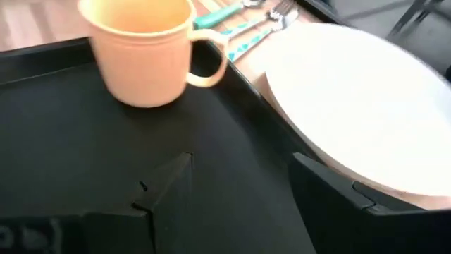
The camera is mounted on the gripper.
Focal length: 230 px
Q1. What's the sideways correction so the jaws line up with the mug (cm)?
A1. left: 7.0 cm

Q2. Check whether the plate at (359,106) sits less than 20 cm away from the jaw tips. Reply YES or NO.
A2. NO

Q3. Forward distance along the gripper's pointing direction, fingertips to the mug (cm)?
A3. around 8.3 cm

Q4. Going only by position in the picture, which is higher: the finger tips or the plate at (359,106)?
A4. the plate at (359,106)

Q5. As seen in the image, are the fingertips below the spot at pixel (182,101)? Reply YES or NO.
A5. YES

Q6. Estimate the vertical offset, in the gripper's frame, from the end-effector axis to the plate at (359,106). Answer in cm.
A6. down: 2.4 cm

